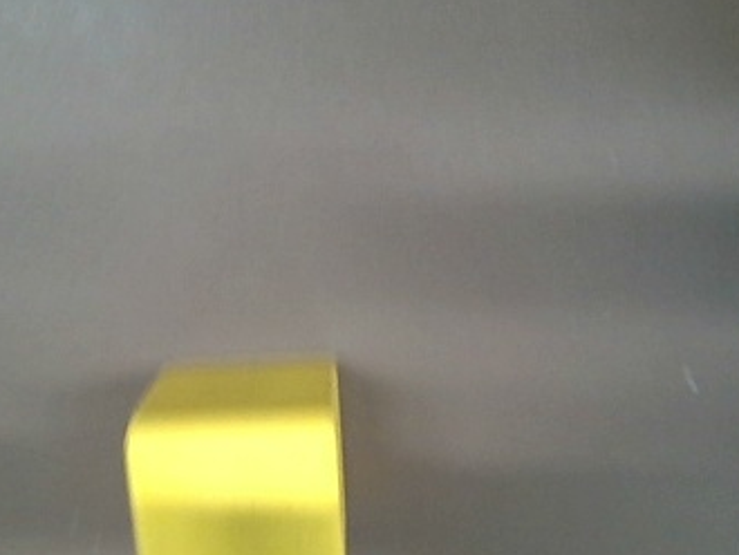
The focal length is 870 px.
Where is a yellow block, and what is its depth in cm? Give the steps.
Location: (236, 491)
Edges: (128, 499), (342, 489)
Size in pixels = √((342 - 128)² + (499 - 489)²) = 214 px
Physical size ≈ 5.0 cm
Distance from the camera = focal length · physical size / size in pixels = 870 · 5.0 / 214 = 20.3 cm
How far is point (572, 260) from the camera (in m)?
0.234
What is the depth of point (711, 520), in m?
0.251
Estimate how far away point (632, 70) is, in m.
0.222
